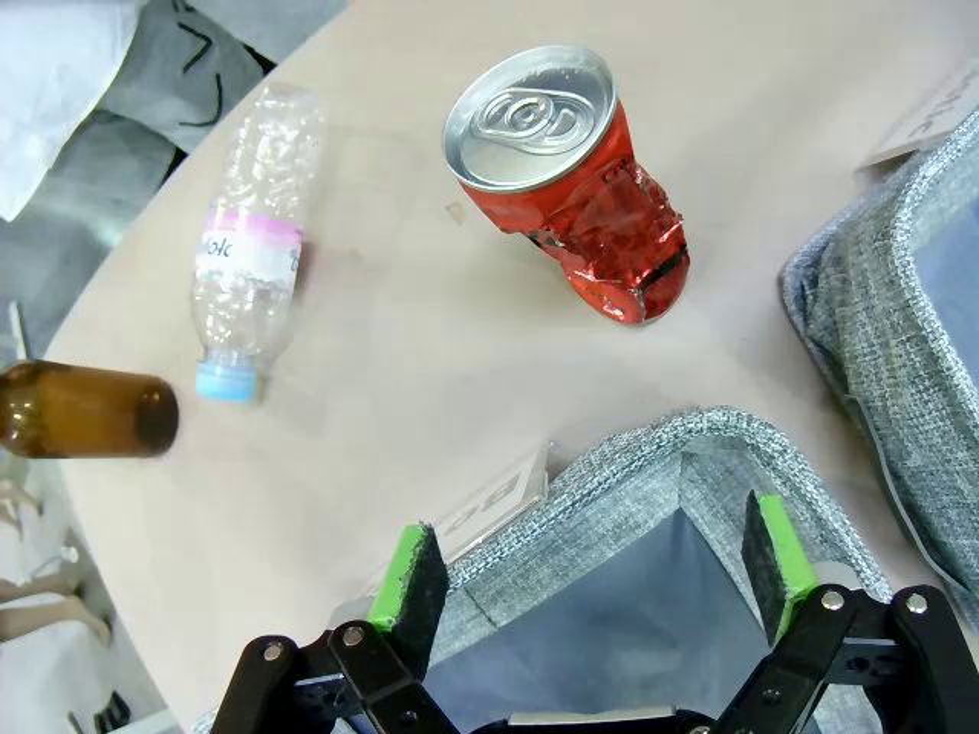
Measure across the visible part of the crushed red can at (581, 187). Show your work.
Real size ≈ 4.5 cm
Edge pixels: (499, 227), (636, 161)
Size in pixels = √((636 − 499)² + (227 − 161)²) = 152 px
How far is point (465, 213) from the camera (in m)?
0.272
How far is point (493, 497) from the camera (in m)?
0.225
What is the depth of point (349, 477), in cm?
27.7
